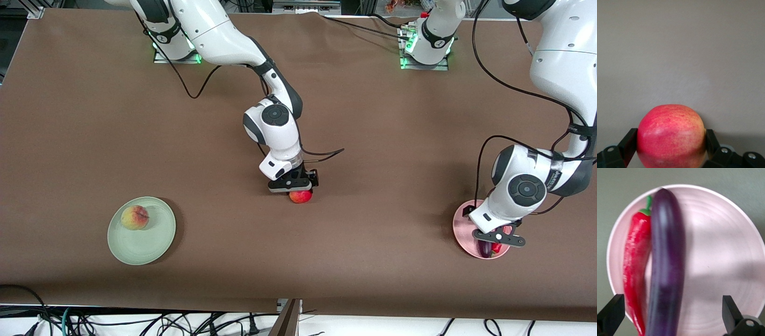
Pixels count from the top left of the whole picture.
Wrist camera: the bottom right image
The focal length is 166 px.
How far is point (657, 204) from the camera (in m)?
0.176
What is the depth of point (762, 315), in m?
0.198
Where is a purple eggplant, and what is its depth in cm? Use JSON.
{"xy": [666, 268], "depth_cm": 17.7}
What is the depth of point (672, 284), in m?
0.180
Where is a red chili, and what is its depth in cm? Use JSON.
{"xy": [635, 260], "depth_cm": 20.6}
